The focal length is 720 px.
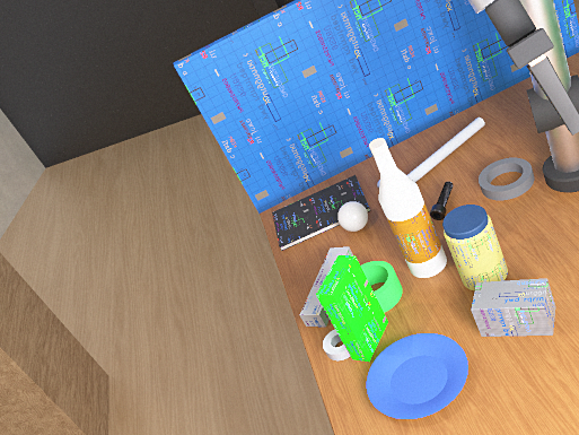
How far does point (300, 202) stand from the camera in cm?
176.9

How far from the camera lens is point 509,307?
3.804 ft

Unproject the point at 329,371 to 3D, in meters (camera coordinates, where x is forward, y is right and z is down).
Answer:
(1.319, 0.073, 0.281)

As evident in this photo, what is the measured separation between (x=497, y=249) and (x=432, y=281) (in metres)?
0.163

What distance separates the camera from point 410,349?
4.142 ft

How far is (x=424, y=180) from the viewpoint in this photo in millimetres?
1644

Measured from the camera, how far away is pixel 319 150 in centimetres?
187.9

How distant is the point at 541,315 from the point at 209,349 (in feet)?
6.447

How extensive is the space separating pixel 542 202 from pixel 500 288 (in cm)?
30.7

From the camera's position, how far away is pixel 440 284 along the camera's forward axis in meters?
1.368

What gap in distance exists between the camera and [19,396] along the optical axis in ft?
8.104

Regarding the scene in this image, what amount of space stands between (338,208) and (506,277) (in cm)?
49.1

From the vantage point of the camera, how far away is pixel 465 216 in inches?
49.52

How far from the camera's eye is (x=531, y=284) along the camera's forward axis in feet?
3.865

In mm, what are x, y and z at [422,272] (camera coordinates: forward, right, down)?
(1392, 259, 107)

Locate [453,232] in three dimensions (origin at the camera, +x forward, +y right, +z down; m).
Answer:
(1.240, 0.283, 0.025)

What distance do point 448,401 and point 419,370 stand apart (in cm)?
10.1
